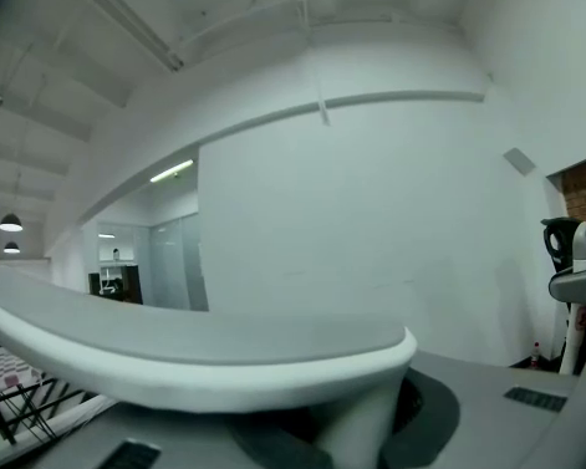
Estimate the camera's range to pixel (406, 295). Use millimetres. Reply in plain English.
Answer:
From the lens, pixel (406, 295) is about 909 mm away.
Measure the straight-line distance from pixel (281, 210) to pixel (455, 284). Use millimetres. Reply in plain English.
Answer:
Between pixel (281, 210) and pixel (455, 284), the distance is 1163 mm.
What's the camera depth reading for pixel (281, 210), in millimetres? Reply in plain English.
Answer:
Along the camera's viewing axis, pixel (281, 210) is 1183 mm out.
